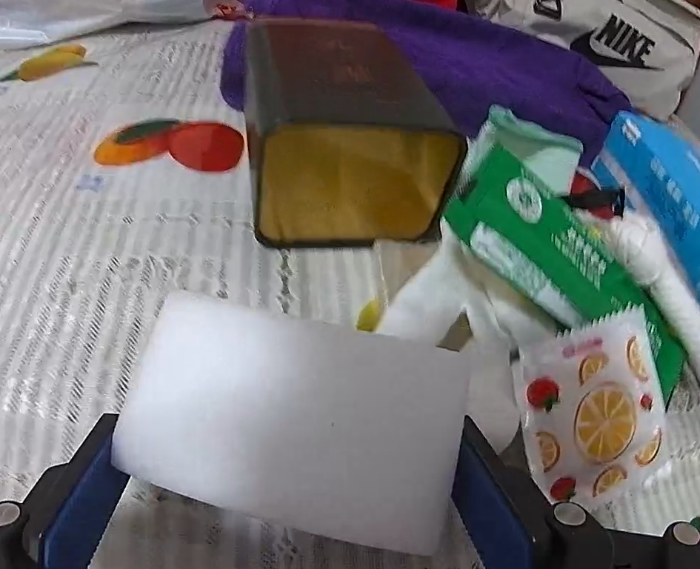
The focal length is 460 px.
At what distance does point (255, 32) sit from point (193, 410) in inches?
7.56

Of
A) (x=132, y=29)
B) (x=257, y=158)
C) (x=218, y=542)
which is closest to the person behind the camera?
(x=218, y=542)

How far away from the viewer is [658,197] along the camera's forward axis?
0.232 meters

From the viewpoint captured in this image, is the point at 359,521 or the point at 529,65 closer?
the point at 359,521

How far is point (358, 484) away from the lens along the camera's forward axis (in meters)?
0.092

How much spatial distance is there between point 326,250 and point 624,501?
0.165 metres

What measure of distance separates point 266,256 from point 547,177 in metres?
0.148

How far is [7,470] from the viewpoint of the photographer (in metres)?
0.105

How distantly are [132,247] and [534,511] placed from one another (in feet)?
0.570

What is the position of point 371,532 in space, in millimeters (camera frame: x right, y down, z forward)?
(6, 53, 88)

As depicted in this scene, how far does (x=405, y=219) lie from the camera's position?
0.195 metres

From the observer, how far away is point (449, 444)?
0.097 m

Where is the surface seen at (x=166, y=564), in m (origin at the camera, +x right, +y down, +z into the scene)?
(-0.049, 0.080, 0.103)

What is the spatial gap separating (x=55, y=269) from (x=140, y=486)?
3.97 inches

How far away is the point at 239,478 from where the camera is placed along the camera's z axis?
90 mm

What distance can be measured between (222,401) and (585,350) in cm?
11.9

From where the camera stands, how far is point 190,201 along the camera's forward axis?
0.656ft

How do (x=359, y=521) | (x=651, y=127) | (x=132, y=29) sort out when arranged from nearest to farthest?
1. (x=359, y=521)
2. (x=651, y=127)
3. (x=132, y=29)

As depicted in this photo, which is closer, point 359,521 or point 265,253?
point 359,521

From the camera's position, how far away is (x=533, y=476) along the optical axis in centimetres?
12.7

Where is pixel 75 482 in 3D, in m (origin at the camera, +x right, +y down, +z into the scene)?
(-0.052, 0.039, 0.071)

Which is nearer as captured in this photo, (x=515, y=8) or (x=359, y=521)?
(x=359, y=521)

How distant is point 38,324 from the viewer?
0.143m
